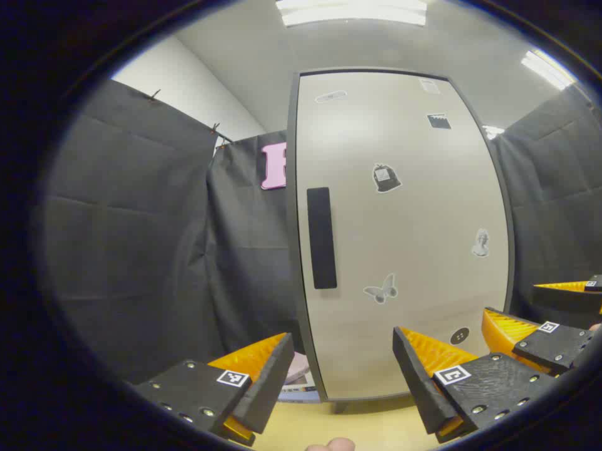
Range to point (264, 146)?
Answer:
approx. 114.6 centimetres
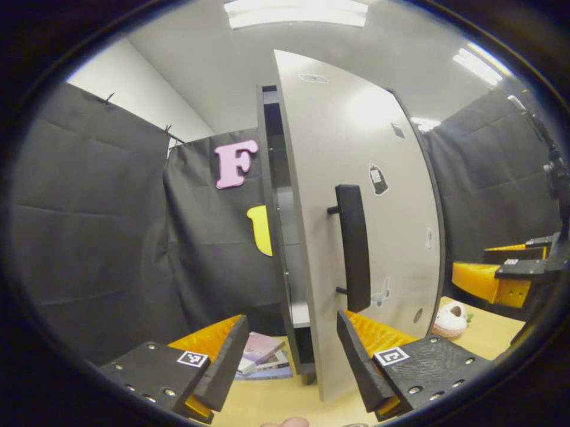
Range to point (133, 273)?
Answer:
approx. 63.0 centimetres
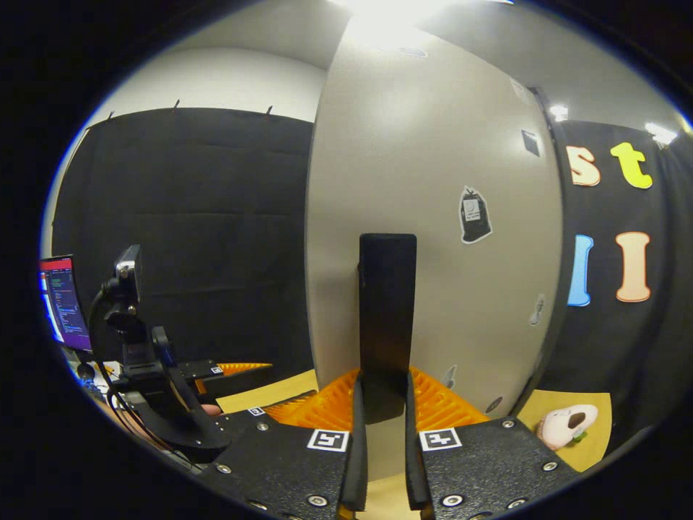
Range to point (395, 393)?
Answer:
approx. 12.4 centimetres
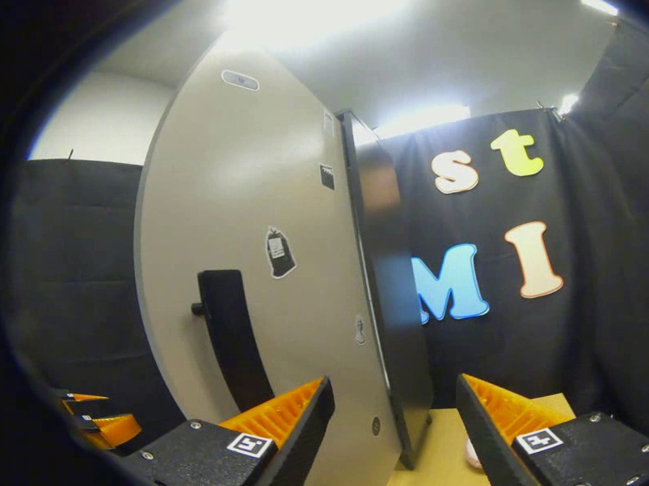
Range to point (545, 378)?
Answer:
approx. 51.0 centimetres
